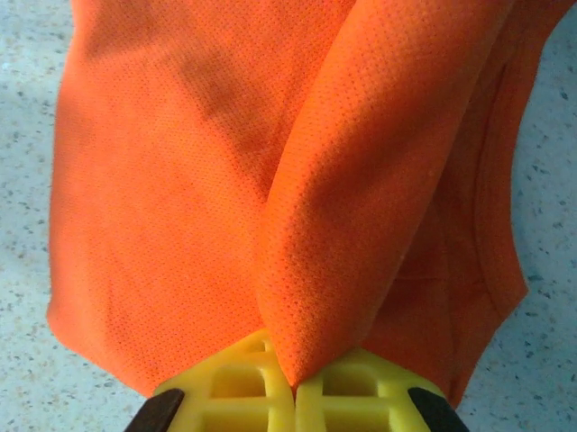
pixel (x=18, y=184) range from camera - 19.5 centimeters
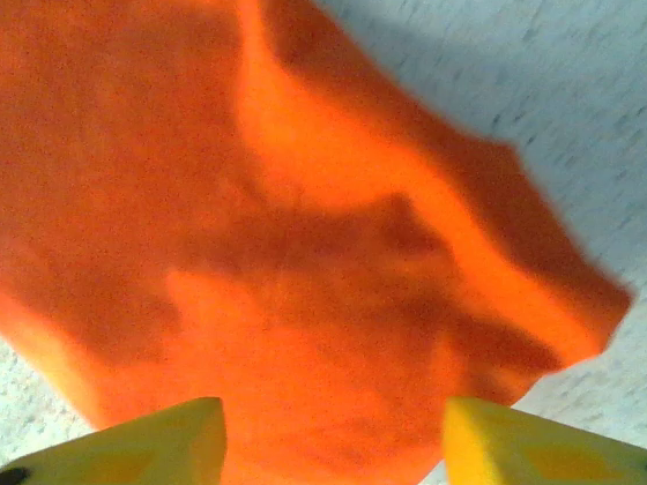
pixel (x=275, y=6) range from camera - 16.9 centimeters
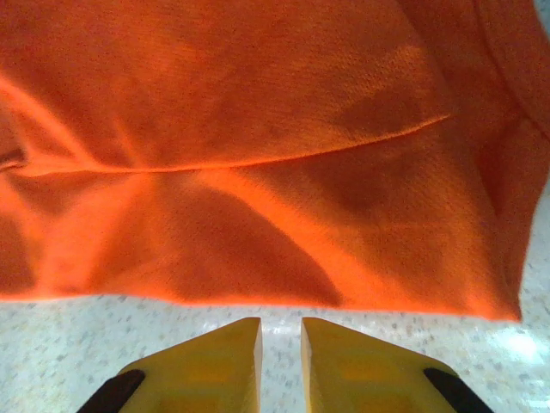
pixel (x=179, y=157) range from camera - 12.9 centimeters
